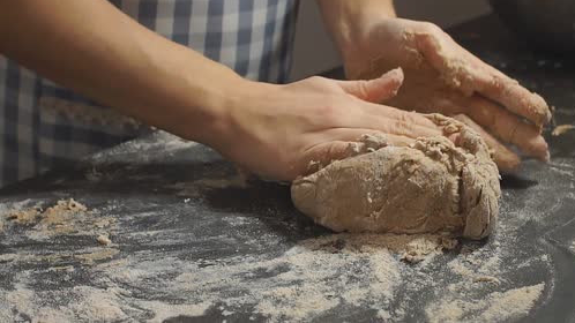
longest extent of the dough (millimetres) ... 150
